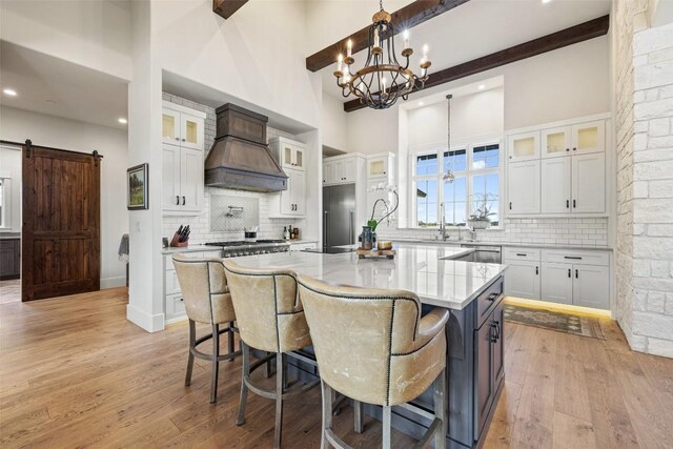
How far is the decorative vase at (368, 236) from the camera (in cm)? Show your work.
Endpoints: (367, 226), (367, 249)
Physical size: about 21.5 cm
Size in the image = 249 - 226 = 23 px
Focal length: about 290 px
Distance from the camera = focal length * physical size / size in the image = 290 * 21.5 / 23 = 271.1 cm
